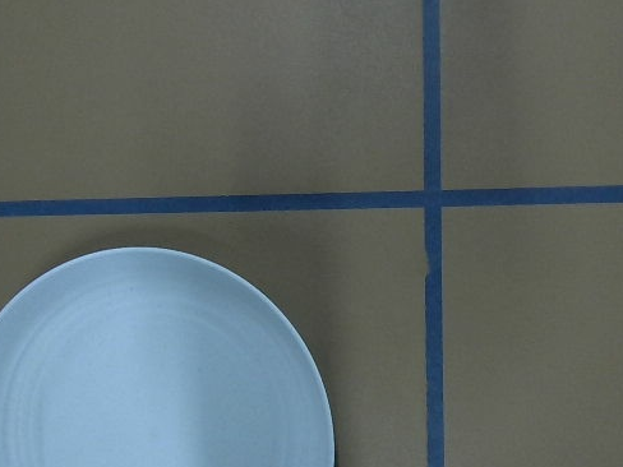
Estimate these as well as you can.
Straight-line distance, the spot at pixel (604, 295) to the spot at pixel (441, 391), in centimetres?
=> 11.0 cm
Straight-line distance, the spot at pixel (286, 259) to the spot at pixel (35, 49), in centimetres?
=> 21.5 cm
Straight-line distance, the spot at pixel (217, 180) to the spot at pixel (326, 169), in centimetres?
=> 6.9 cm
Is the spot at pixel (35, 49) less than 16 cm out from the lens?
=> No
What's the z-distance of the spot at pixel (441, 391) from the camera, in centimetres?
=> 34.9 cm
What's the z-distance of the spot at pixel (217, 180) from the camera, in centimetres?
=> 37.2 cm
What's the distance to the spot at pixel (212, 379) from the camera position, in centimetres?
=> 36.1 cm
